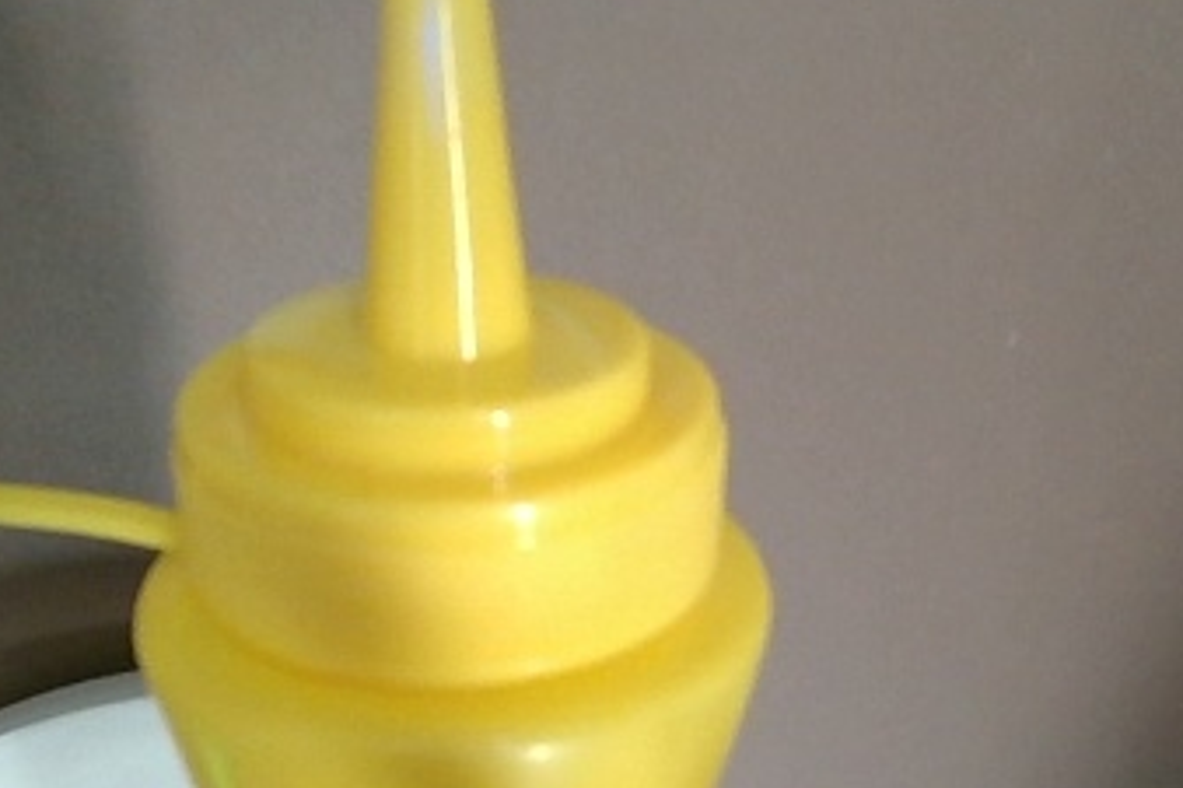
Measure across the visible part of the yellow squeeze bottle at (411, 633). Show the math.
Physical size ~ 4.5 cm
Endpoints: (161, 557), (734, 732)
Apparent size = sqrt((734 - 161)**2 + (732 - 557)**2) = 599 px
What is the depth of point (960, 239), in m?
0.328
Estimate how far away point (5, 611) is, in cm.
30.6
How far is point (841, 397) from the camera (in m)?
0.354
